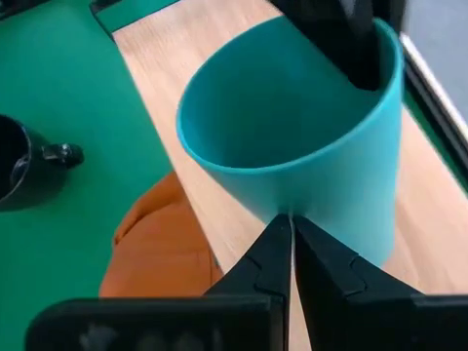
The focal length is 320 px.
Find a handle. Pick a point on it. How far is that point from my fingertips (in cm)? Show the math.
Where the fingertips would meet: pixel (300, 230), depth ≈ 10.9 cm
Handle: pixel (60, 154), depth ≈ 36.7 cm
Forward = object depth - fingertip depth = 36.7 - 10.9 = 25.8 cm
Right of the fingertips ≈ -25.4 cm
Down from the fingertips ≈ -4.4 cm
Distance = sqrt(forward^2 + right^2 + down^2) = sqrt(25.8^2 + (-25.4)^2 + (-4.4)^2) = 36.5 cm
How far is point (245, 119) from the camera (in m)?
0.14
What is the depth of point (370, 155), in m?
0.10
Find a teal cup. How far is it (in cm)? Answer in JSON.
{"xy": [291, 135], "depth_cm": 15.5}
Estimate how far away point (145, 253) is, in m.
0.36
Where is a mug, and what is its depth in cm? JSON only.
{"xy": [15, 166], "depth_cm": 40.9}
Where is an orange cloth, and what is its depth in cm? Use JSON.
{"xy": [163, 266], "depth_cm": 36.2}
